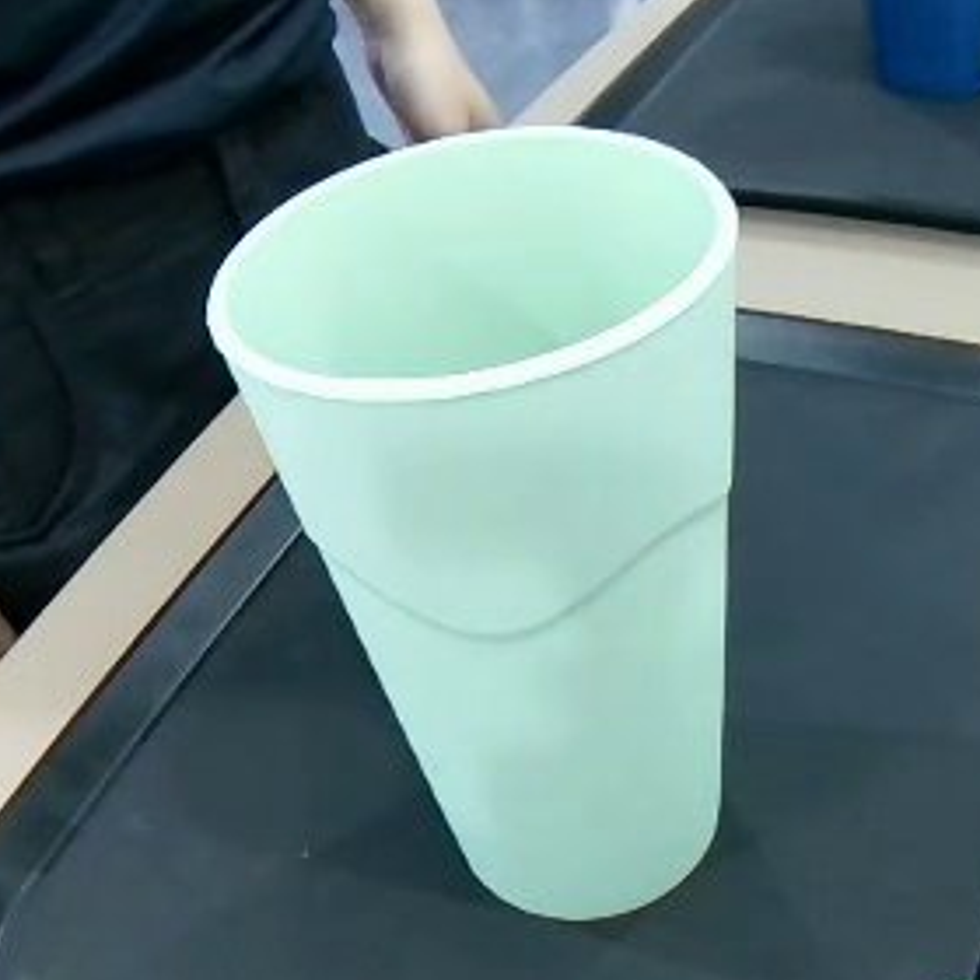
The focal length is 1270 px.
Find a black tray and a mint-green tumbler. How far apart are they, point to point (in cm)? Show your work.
Black tray: pixel (764, 85), depth ≈ 59.0 cm
Mint-green tumbler: pixel (537, 379), depth ≈ 17.0 cm
Offset in the image plane ≈ 28.0 cm
Depth offset = 59.0 - 17.0 = 42.0 cm
Total distance = √(offset in the image plane² + depth offset²) = √(28.0² + 42.0²) = 50.5 cm
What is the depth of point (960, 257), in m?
0.470
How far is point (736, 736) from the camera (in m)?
0.325
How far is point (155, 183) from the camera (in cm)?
48.0
